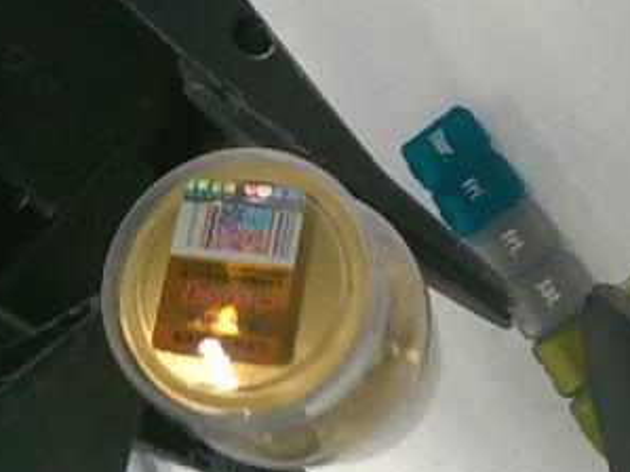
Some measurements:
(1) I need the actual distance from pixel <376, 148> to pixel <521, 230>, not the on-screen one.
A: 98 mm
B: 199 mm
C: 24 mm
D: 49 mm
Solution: A
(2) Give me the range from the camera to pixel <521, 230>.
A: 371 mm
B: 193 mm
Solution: A
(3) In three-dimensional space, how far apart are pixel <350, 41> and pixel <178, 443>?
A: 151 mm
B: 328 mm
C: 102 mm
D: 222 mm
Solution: B
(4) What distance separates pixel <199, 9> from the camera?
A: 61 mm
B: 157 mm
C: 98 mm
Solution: B
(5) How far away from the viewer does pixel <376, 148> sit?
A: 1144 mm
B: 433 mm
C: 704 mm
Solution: B
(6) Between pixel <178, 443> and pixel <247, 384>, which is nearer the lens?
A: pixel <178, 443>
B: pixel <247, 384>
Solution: B
